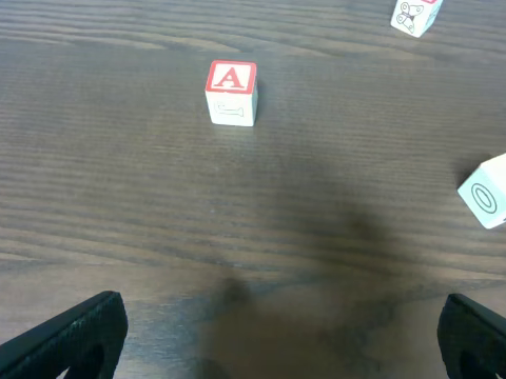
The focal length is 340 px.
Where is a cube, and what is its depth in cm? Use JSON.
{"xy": [414, 15], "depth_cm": 28.1}
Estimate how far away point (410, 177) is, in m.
0.221
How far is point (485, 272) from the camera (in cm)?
19.0
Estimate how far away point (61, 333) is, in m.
0.070
